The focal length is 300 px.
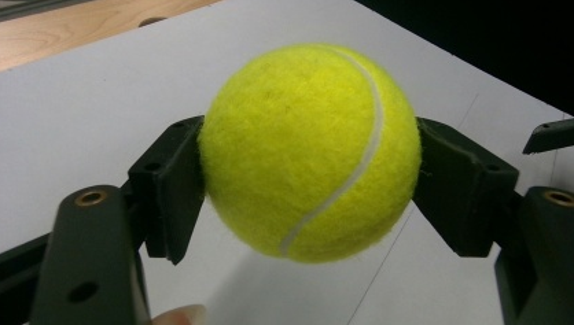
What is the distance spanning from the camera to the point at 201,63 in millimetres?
274

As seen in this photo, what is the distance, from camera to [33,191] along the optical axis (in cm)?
17.2

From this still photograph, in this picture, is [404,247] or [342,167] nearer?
[342,167]

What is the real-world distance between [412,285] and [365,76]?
0.159 m

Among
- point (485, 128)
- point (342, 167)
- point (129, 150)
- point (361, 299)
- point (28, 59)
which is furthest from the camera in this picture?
point (485, 128)

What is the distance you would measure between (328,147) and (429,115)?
0.272 m

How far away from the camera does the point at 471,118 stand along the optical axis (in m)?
0.321

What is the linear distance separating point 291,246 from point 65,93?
0.752 ft

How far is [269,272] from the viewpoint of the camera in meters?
0.174

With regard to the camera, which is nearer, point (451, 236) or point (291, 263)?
point (451, 236)

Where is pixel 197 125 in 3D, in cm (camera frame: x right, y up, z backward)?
(-3.0, 1.2, -10.0)

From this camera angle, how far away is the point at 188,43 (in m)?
0.289

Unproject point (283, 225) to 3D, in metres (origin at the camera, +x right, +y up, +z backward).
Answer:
(-0.001, -0.017, -0.080)

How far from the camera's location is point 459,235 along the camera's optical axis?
0.081 meters

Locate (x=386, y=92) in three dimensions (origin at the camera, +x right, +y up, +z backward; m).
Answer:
(0.028, 0.019, -0.083)

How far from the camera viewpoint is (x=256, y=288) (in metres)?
0.167

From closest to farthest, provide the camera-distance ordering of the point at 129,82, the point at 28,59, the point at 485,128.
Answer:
the point at 129,82 → the point at 28,59 → the point at 485,128

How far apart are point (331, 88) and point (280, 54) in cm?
2.0

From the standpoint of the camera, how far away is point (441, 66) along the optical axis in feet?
1.238

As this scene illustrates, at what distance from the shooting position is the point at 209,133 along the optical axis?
90mm

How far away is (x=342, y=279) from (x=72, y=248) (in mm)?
156

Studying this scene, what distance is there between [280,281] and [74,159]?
0.151 m

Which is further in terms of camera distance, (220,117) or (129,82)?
(129,82)
